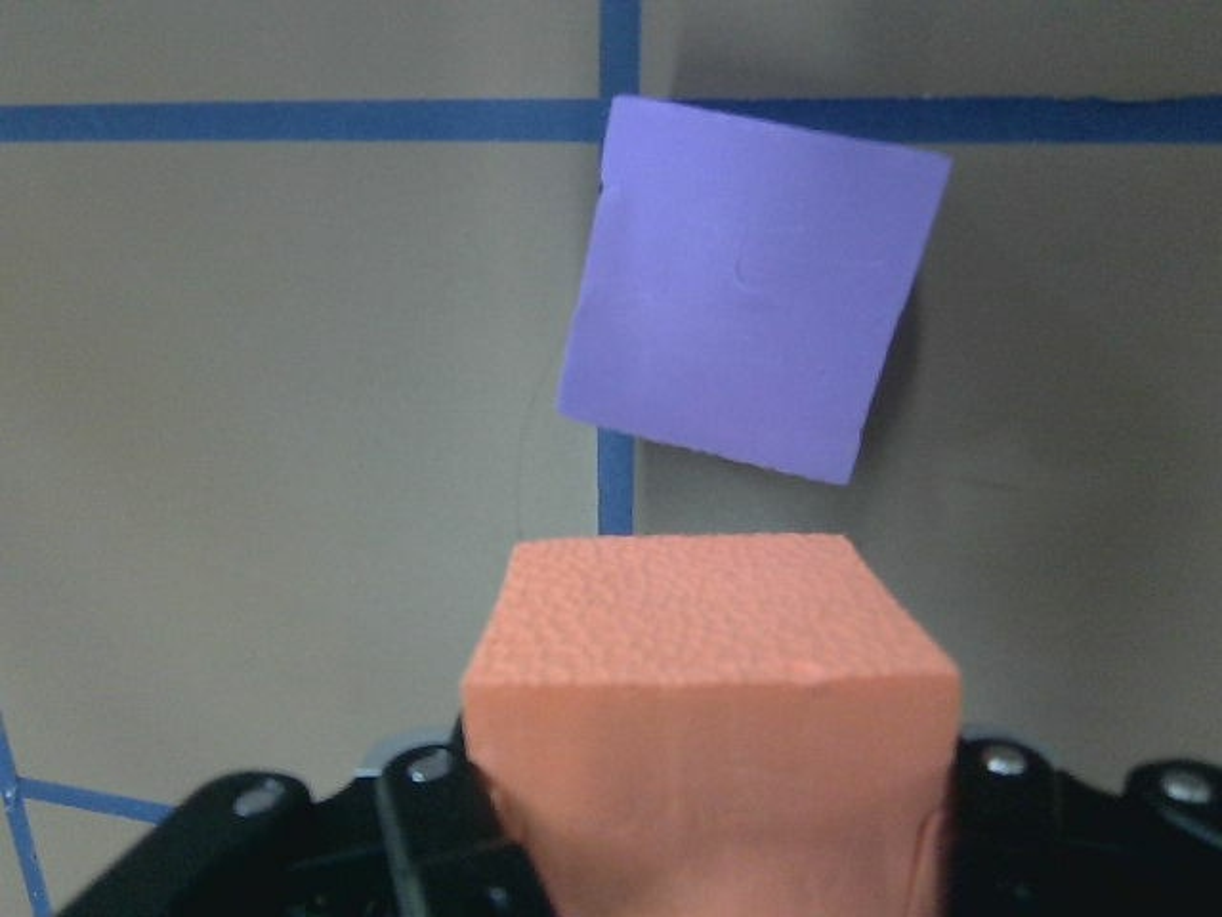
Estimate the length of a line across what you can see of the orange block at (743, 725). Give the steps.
Physical size: about 5.8 cm
Opposite edges: (464, 725), (957, 725)
Size in the image = 957 - 464 = 493 px
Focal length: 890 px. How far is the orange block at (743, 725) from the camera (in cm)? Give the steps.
Distance = focal length * physical size / size in the image = 890 * 5.8 / 493 = 10.5 cm
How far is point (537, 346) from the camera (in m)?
0.242
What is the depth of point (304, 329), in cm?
25.6
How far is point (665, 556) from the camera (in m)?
0.140
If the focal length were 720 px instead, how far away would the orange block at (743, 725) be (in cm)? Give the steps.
Distance = focal length * physical size / size in the image = 720 * 5.8 / 493 = 8.5 cm
